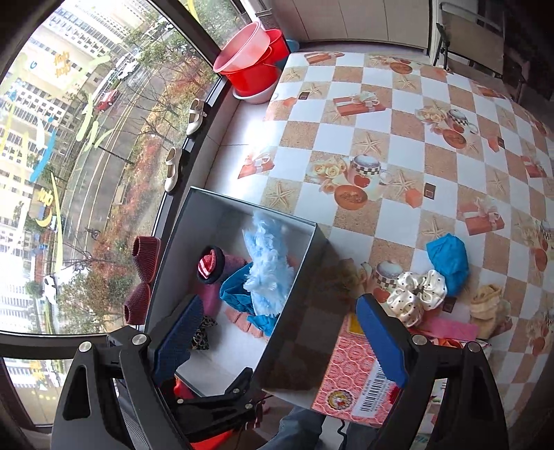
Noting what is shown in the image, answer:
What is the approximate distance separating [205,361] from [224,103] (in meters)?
1.314

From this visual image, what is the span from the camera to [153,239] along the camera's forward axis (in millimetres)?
911

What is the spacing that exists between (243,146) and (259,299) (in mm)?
1058

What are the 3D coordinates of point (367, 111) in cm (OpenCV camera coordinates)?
(16.4, -23.4, 32.4)

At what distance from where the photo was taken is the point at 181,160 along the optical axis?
0.956 meters

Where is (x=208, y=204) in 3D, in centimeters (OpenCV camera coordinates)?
(-11.9, -5.5, 34.3)

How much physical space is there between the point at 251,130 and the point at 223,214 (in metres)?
0.938

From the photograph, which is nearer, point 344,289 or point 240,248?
point 344,289

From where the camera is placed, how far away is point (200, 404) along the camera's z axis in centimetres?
15.6

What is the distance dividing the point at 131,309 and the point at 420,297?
1122 mm

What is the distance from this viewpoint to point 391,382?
124 millimetres

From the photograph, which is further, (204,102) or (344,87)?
(204,102)

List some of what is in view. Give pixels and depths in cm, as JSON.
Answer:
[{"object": "scrunchie", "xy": [417, 291], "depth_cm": 22.4}, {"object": "worktop", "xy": [398, 138], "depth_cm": 29.8}]

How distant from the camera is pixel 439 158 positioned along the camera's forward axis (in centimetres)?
26.7

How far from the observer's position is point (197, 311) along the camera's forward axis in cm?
10.2

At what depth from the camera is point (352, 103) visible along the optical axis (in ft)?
1.101

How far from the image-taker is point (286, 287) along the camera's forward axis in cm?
22.8
